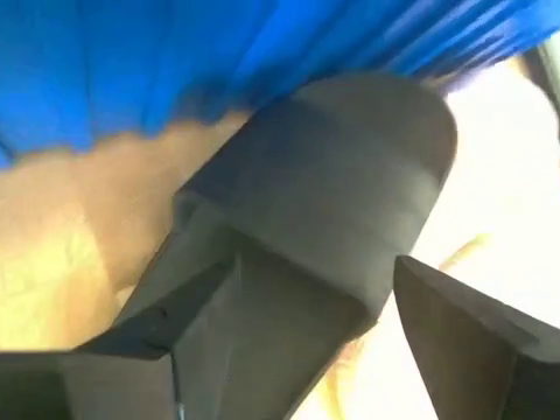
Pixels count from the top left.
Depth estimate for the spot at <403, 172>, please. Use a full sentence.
From the look of it, the spot at <403, 172> is 171 millimetres from the camera.
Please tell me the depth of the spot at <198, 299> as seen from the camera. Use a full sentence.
The spot at <198, 299> has a depth from the camera of 74 millimetres.
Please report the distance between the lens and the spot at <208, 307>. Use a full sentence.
The spot at <208, 307> lies at roughly 71 millimetres from the camera.
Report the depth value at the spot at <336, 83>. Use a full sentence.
The estimated depth of the spot at <336, 83> from the camera is 178 millimetres.
